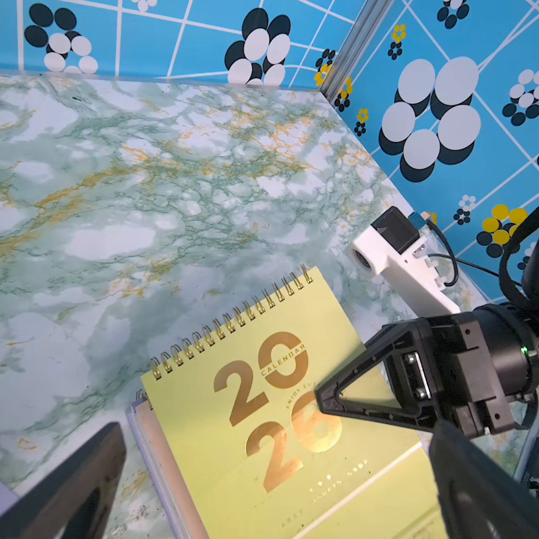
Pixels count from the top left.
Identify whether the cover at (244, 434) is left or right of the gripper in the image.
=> left
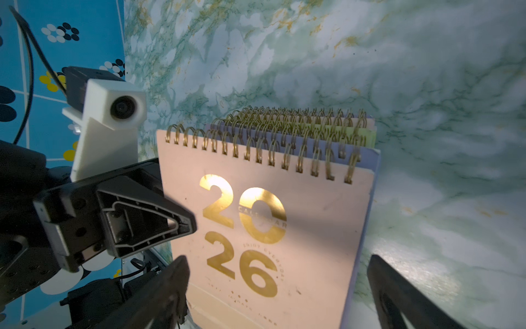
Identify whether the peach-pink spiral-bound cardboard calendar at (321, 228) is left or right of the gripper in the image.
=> right
